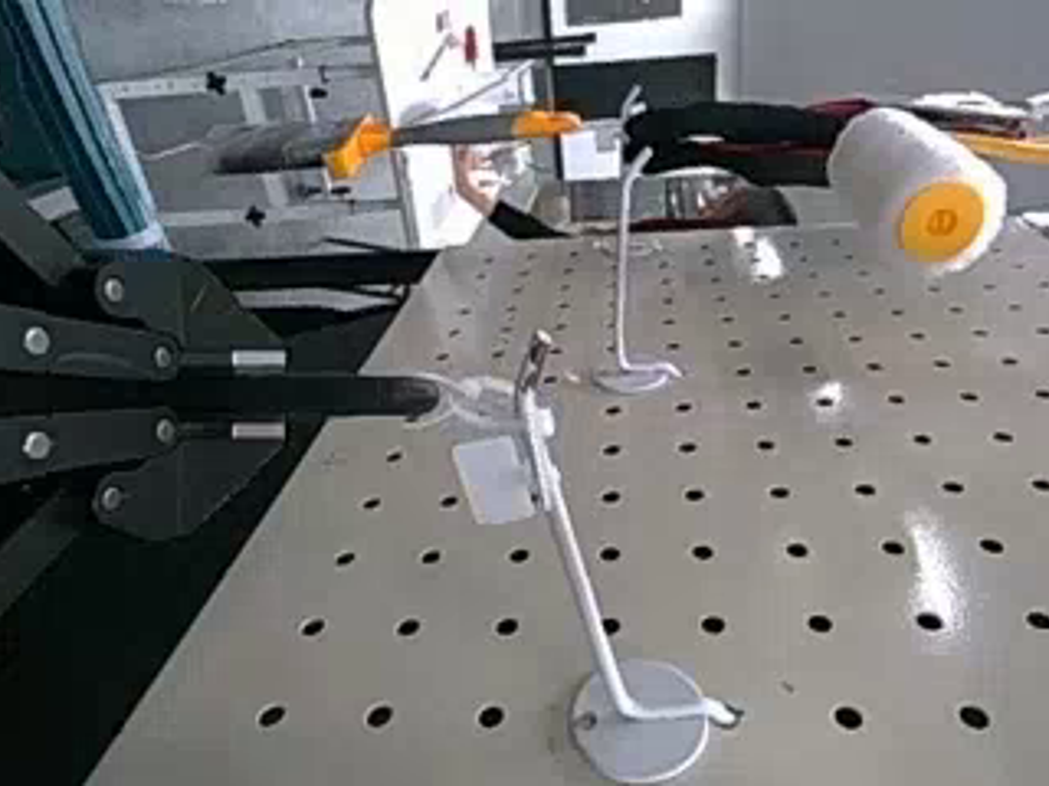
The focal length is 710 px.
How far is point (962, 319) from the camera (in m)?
0.353
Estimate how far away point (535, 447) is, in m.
0.141
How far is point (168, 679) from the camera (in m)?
0.197
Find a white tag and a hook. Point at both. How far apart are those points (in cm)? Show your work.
White tag: at (493, 479), depth ≈ 14.8 cm
Hook: at (581, 574), depth ≈ 15.5 cm
Gap in the image plane ≈ 2.8 cm
Depth gap = 15.5 - 14.8 = 0.7 cm
Straight-line distance = √(gap in the image plane² + depth gap²) = √(2.8² + 0.7²) = 2.9 cm
